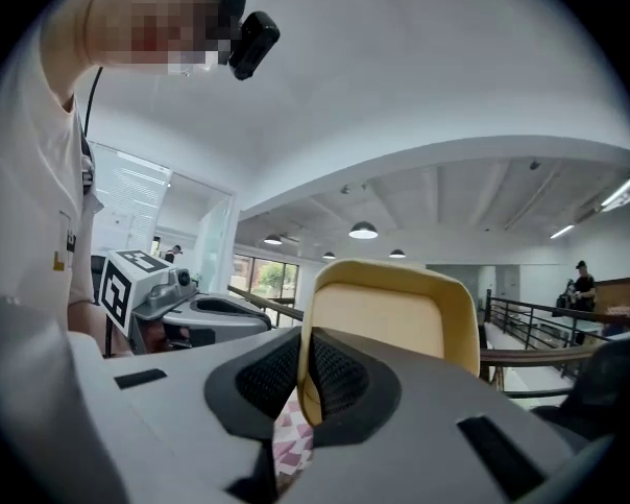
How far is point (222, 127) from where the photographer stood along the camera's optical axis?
6.225 feet

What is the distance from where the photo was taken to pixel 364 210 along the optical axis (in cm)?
480.3

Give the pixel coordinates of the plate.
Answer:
(391, 318)

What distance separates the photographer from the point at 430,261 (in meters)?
5.36

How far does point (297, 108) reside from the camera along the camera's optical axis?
1801 millimetres

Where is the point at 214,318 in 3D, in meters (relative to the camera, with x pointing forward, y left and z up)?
(0.126, 0.093, -0.063)

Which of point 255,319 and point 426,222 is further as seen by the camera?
point 426,222

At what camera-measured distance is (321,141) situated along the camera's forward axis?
1.42m

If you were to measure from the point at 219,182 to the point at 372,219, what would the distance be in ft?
15.68

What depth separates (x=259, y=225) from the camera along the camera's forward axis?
5706 millimetres

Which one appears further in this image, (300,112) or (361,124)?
(300,112)

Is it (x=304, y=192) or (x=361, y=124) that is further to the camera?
(x=304, y=192)

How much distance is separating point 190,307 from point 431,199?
505.9 cm

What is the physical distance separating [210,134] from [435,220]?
6.44 meters

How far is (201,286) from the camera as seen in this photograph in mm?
2376

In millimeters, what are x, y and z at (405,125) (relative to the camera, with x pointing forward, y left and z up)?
(883, -660, 909)

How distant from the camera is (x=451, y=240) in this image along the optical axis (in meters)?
4.88

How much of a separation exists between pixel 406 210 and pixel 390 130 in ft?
13.73
